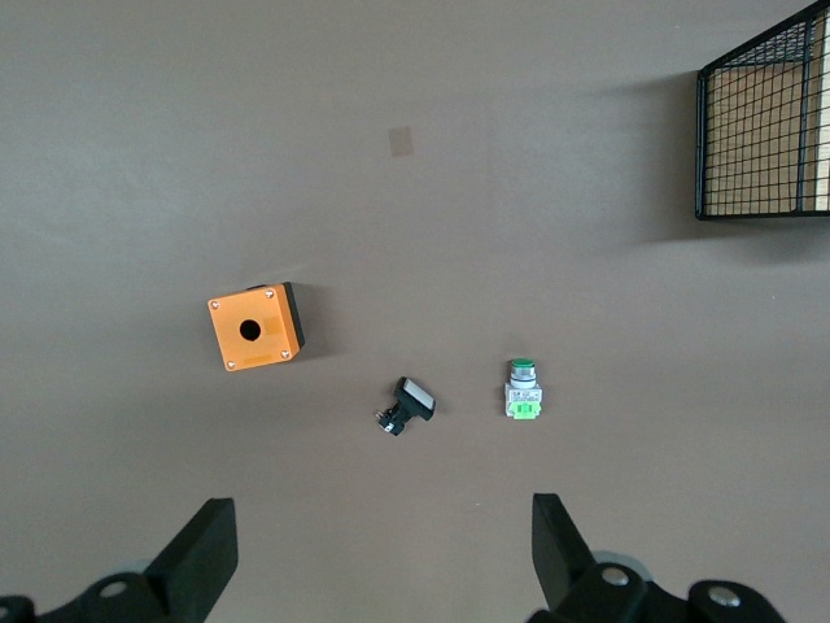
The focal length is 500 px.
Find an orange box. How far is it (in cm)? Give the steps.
Pixel: (257, 327)
Opposite edges: (216, 337), (297, 317)
Size in pixels = √((297 - 216)² + (337 - 317)²) = 83 px
Physical size ≈ 8.4 cm
Depth = focal length × physical size / size in pixels = 500 × 8.4 / 83 = 50.6 cm
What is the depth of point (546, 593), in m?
0.133
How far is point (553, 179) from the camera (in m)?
0.546
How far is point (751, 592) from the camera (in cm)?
9.6
